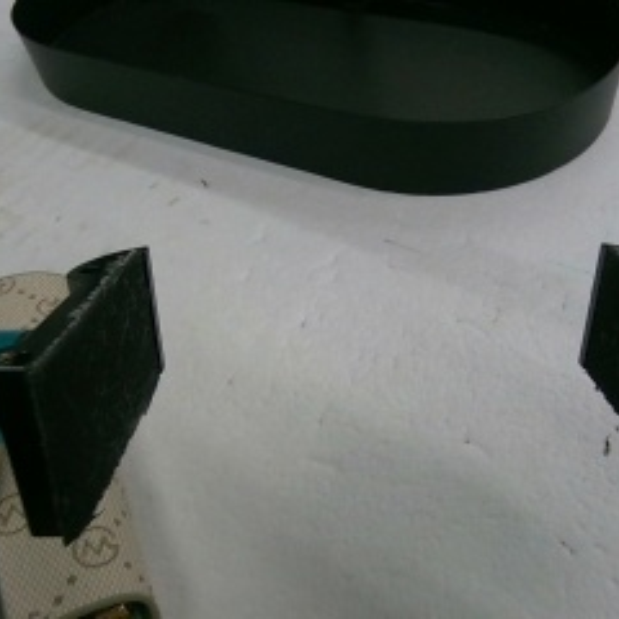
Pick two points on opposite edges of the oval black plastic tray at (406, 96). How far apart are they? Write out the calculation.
Actual size ≈ 23.9 cm
Edge pixels: (58, 96), (612, 96)
Size in the image = 612 - 58 = 554 px
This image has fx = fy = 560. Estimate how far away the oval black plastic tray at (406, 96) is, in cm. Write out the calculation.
Depth = focal length · actual size / size in the image = 560 · 23.9 / 554 = 24.2 cm
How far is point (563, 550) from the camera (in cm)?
12.1
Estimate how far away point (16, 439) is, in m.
0.07
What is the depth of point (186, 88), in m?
0.22
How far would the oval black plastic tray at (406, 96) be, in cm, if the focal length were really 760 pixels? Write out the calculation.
Depth = focal length · actual size / size in the image = 760 · 23.9 / 554 = 32.8 cm
